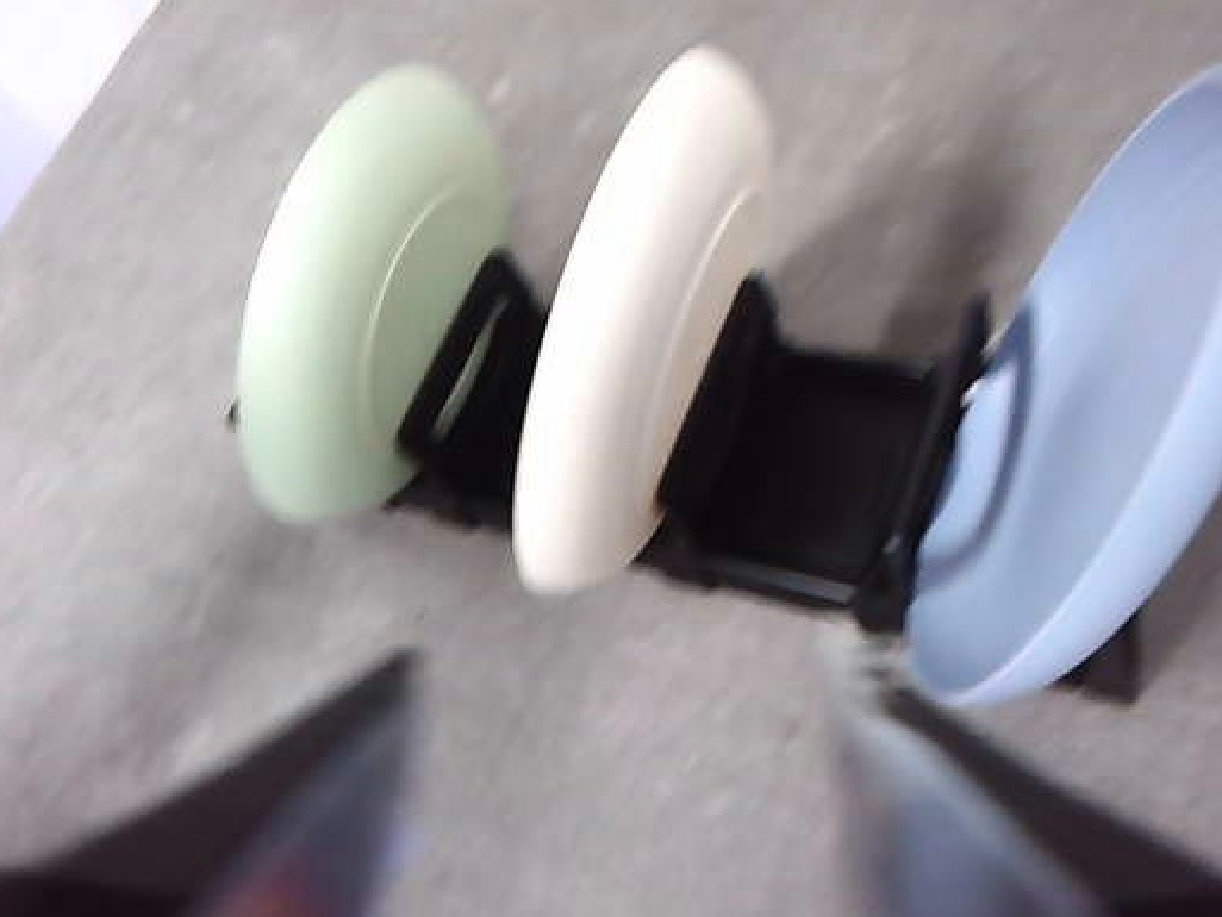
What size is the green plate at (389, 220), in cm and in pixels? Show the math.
Physical size ≈ 19.1 cm
Opposite edges: (275, 514), (449, 81)
Size in pixels = √((449 - 275)² + (514 - 81)²) = 467 px
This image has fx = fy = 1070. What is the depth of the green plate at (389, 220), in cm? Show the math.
Distance from the camera = focal length × physical size / size in pixels = 1070 × 19.1 / 467 = 43.8 cm
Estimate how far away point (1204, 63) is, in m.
0.483
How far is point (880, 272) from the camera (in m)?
0.503
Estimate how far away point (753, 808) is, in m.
0.408
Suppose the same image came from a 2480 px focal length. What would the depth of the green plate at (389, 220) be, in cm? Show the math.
Distance from the camera = focal length × physical size / size in pixels = 2480 × 19.1 / 467 = 101.4 cm
